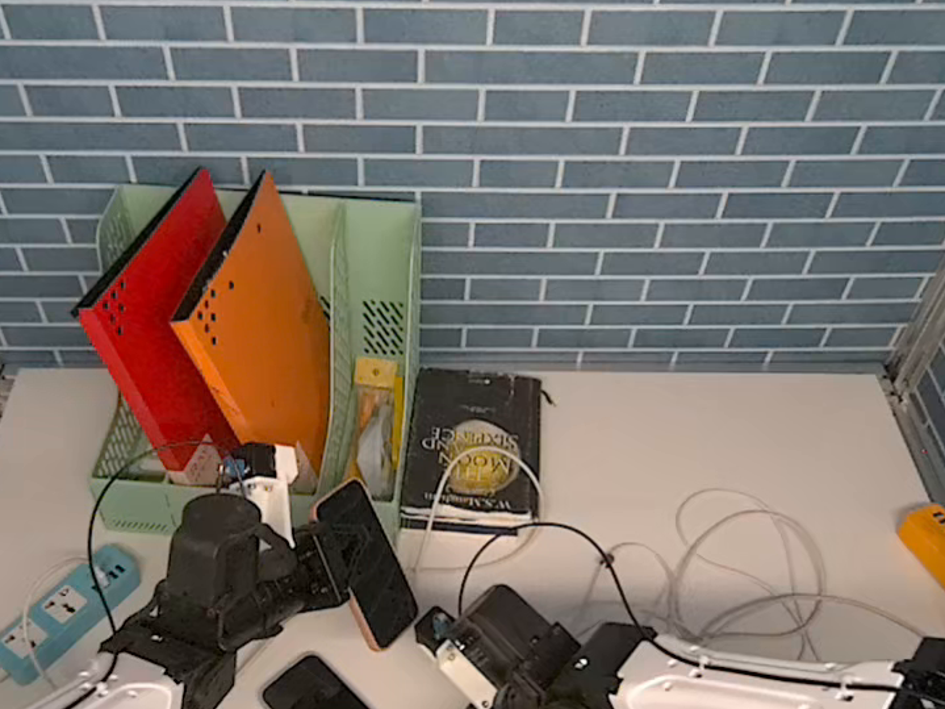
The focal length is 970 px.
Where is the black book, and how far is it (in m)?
(473, 467), 1.102 m
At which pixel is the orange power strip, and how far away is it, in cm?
(937, 538), 104.4 cm
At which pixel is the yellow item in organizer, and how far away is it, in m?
(379, 388), 1.188 m
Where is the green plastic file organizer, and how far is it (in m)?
(129, 474), 1.114 m
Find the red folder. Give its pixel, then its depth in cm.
(128, 317), 88.7 cm
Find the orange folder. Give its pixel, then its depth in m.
(243, 316), 0.886 m
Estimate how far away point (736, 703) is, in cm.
56.5
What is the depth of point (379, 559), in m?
0.898
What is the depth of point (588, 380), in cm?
125.1
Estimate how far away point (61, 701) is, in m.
0.560
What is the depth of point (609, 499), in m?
1.107
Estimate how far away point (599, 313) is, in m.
1.208
